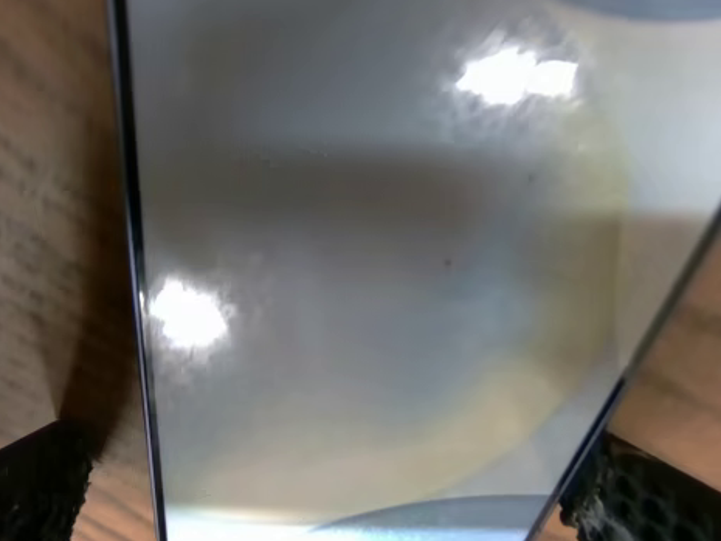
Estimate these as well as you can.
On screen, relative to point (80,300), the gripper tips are lower.
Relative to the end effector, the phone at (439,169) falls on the right.
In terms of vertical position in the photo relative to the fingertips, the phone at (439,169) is further up.
